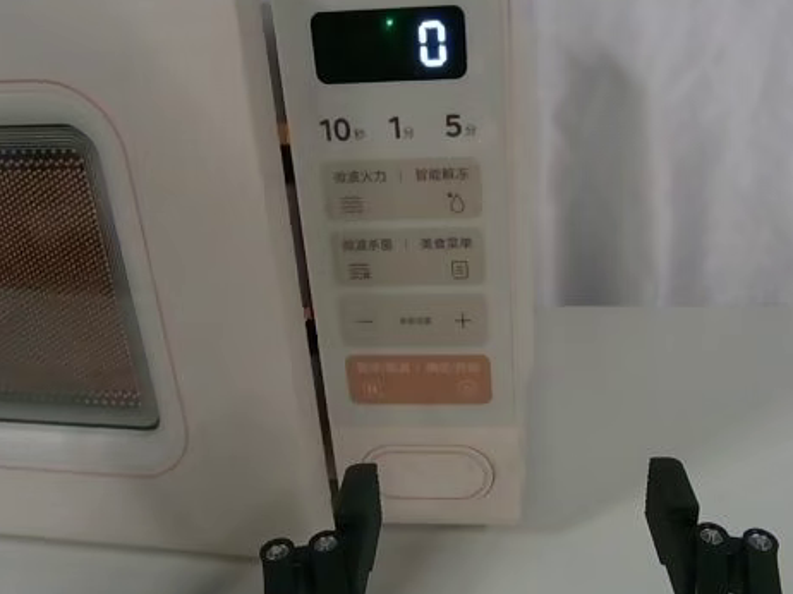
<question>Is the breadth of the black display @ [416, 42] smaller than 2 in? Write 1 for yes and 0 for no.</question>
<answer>1</answer>
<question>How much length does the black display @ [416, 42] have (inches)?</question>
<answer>2.0 in</answer>
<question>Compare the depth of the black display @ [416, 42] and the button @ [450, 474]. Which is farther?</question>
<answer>The button</answer>
